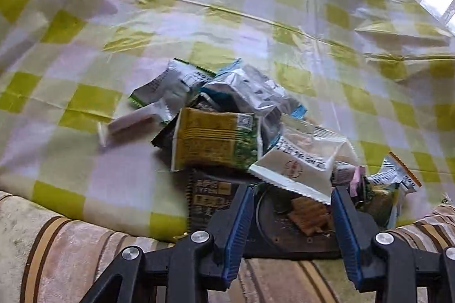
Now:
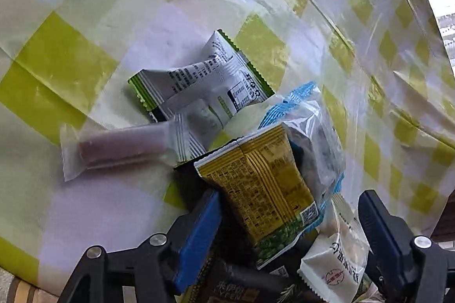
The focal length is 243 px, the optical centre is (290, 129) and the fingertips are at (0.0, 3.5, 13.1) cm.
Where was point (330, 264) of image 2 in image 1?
[282, 159]
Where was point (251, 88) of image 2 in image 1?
[198, 76]
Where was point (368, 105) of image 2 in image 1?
[336, 63]
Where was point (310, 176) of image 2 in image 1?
[247, 109]
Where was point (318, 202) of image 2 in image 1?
[261, 123]
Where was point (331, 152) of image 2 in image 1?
[263, 91]
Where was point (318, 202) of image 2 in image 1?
[259, 122]
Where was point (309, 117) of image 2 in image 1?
[229, 75]
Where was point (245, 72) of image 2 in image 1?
[193, 69]
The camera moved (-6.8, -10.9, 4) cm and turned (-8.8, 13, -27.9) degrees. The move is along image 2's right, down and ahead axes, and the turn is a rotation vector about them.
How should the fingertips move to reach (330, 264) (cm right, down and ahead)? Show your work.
Match in image 1: (282, 159)
Lens distortion: too large to triangulate
Depth ≈ 13.7 cm
Right of the camera ≈ 2.6 cm
Down from the camera ≈ 8.6 cm
Offset = (right, down, depth) − fingertips = (2.6, 8.6, 13.7) − (0.0, 3.5, 13.1) = (2.6, 5.1, 0.6) cm
Would the fingertips close on that exact spot? no
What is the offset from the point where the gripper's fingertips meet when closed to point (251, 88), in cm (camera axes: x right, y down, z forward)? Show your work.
Match in image 1: (198, 76)
Lens distortion: too large to triangulate
Depth ≈ 15.1 cm
Right of the camera = (x − centre x) × depth / focal length = (251 − 290) × 15.1 / 243 = -2.4 cm
Down from the camera = (y − centre y) × depth / focal length = (88 − 129) × 15.1 / 243 = -2.5 cm
Offset = (right, down, depth) − fingertips = (-2.4, -2.5, 15.1) − (0.0, 3.5, 13.1) = (-2.4, -6.0, 2.0) cm
Would the fingertips close on that exact spot? no
